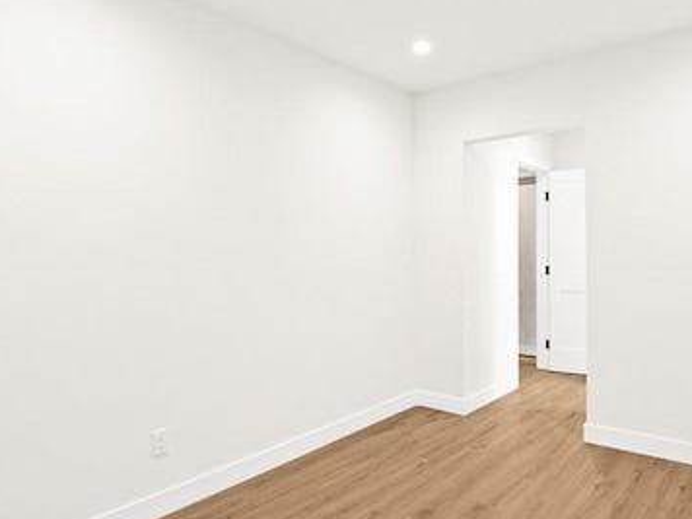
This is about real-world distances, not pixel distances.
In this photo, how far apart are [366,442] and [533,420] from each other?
1.34 meters

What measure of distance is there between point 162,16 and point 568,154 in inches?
182

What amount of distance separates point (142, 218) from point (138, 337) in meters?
0.59

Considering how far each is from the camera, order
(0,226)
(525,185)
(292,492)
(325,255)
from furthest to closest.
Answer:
(525,185) → (325,255) → (292,492) → (0,226)

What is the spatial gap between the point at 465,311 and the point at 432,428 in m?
0.95

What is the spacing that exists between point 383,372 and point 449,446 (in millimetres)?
835

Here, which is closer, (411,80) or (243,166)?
(243,166)

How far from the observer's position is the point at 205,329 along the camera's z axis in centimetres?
297

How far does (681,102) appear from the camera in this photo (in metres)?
2.98

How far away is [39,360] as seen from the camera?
238 cm

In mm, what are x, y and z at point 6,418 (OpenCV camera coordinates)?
(-1366, 649, 2291)

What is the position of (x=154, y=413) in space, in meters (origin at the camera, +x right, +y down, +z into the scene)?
(-0.95, 0.78, 2.76)

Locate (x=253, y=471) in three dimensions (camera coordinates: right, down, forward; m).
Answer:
(-0.53, 1.26, 3.19)

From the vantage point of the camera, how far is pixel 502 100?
12.7ft

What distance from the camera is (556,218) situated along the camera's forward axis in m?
5.48

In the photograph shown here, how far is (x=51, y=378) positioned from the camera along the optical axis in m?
2.42

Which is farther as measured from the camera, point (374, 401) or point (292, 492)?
point (374, 401)

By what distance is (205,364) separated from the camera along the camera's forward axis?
9.74 feet

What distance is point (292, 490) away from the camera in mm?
2974

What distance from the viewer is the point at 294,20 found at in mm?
3100

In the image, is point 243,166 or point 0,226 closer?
point 0,226

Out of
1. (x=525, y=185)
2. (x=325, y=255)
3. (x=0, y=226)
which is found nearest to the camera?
(x=0, y=226)

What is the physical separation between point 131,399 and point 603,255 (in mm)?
2928
